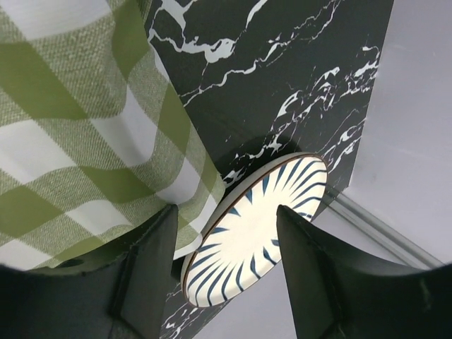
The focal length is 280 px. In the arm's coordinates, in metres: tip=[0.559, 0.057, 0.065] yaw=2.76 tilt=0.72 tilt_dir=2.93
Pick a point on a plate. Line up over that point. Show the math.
Plate: pixel (239, 250)
Going straight down, the gripper lands at: (202, 187)
Error right in the picture ≈ 0.054 m
Error up in the picture ≈ -0.155 m
Picture right, in the arm's axes = (cos(yaw), sin(yaw)) = (cos(2.76), sin(2.76)) = (-0.928, 0.372)
Picture up, in the arm's axes = (-sin(yaw), cos(yaw)) = (-0.372, -0.928)
Move = error right × picture right + error up × picture up = 0.054 × (-0.928, 0.372) + (-0.155) × (-0.372, -0.928) = (0.008, 0.164) m
New position = tip + move = (0.559, 0.057) + (0.008, 0.164) = (0.567, 0.221) m
Length of the move = √(0.008² + 0.164²) = 0.164 m
Lined up to begin with (within 0.02 m)? 0.164 ≥ 0.02, so no
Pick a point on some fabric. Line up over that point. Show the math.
Fabric: pixel (102, 147)
Going straight down, the gripper lands at: (202, 187)
Error right in the picture ≈ -0.043 m
Error up in the picture ≈ 0.053 m
Picture right, in the arm's axes = (cos(yaw), sin(yaw)) = (cos(2.76), sin(2.76)) = (-0.928, 0.372)
Picture up, in the arm's axes = (-sin(yaw), cos(yaw)) = (-0.372, -0.928)
Move = error right × picture right + error up × picture up = -0.043 × (-0.928, 0.372) + 0.053 × (-0.372, -0.928) = (0.020, -0.065) m
New position = tip + move = (0.559, 0.057) + (0.020, -0.065) = (0.579, -0.008) m
Length of the move = √(0.020² + (-0.065)²) = 0.068 m
Lined up to begin with (within 0.02 m)? 0.068 ≥ 0.02, so no
